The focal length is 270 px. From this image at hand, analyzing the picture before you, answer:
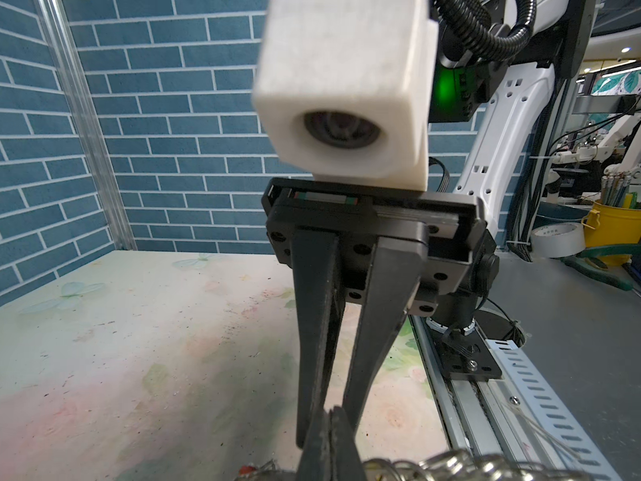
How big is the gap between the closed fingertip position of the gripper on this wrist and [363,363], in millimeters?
23

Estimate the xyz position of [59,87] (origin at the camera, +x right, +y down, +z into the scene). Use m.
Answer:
(-0.564, -0.309, 0.628)

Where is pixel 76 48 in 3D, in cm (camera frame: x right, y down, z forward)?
(-52.4, -38.4, 62.9)

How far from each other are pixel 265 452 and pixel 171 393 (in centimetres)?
13.9

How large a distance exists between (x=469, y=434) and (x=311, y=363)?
0.864 feet

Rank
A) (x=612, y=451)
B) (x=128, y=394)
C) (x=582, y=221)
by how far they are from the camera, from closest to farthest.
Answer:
(x=612, y=451) < (x=128, y=394) < (x=582, y=221)

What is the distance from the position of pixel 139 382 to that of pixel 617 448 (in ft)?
1.67

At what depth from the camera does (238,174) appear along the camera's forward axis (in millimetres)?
673

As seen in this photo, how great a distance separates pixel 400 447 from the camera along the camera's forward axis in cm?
24.2

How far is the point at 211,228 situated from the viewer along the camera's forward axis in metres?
0.73

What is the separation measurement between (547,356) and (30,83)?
3.289 feet

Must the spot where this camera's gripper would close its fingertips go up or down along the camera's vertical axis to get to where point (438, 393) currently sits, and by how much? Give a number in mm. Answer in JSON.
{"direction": "down", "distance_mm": 107}

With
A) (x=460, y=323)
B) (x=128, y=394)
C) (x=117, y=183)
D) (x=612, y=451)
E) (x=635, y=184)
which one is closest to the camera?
(x=612, y=451)

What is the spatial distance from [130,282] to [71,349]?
186mm

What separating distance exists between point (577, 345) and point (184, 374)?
53.2 cm

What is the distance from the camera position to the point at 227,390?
30.7 centimetres

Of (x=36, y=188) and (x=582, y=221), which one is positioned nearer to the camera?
(x=36, y=188)

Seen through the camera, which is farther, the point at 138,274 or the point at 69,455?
the point at 138,274

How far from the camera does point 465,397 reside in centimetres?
29.0

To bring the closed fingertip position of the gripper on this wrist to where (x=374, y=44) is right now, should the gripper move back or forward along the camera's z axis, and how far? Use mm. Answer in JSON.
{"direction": "back", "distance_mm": 40}

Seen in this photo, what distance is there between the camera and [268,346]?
0.37 metres

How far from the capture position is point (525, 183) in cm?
60.0

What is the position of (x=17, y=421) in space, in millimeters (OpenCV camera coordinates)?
(-323, 179, 278)

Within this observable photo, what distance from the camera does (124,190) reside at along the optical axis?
0.72 m

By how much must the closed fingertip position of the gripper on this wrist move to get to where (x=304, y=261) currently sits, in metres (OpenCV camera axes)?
(-0.008, -0.050, 0.015)

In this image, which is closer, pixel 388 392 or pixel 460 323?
pixel 388 392

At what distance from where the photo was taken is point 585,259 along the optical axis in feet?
1.88
